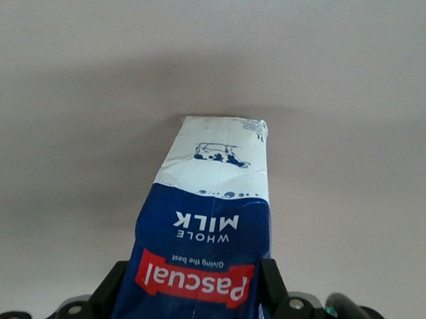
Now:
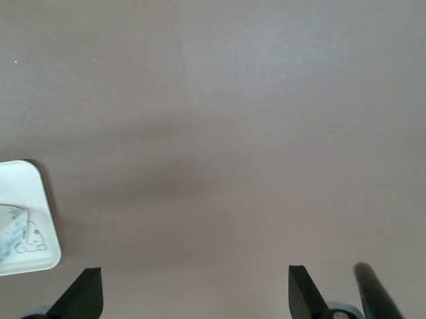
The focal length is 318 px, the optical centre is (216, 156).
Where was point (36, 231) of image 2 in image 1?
out of view
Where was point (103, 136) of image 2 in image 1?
out of view
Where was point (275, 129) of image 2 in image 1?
[178, 31]
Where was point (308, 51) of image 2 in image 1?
out of view
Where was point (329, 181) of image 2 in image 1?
[283, 133]
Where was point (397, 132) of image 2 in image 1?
[417, 40]
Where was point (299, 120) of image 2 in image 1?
[225, 13]
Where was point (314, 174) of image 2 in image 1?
[255, 119]
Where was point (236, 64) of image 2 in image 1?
out of view
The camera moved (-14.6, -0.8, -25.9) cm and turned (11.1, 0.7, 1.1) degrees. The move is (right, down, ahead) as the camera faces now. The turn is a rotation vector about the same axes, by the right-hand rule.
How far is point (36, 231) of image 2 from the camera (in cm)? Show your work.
In image 1: out of view, so can't triangulate
Depth by eye ~ 60.5 cm
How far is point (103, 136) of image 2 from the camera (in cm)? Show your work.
In image 1: out of view, so can't triangulate
Depth by eye ~ 56.8 cm
